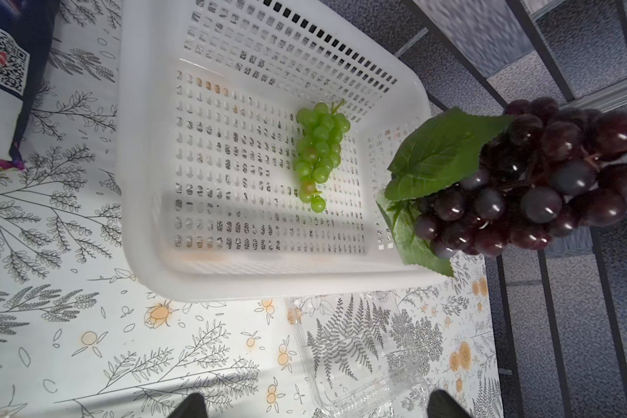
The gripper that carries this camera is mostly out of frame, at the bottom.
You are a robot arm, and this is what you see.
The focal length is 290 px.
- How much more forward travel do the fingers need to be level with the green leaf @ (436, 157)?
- 12.1 cm or so.
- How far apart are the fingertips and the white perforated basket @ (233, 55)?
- Around 30.4 cm to the white perforated basket @ (233, 55).
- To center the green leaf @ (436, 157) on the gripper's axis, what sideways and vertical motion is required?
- The in-plane displacement from the gripper axis to the green leaf @ (436, 157) amounts to 7.7 cm right and 5.0 cm up.
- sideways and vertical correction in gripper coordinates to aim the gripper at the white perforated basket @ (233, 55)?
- The alignment correction needed for the white perforated basket @ (233, 55) in the gripper frame is 7.9 cm left and 11.2 cm up.
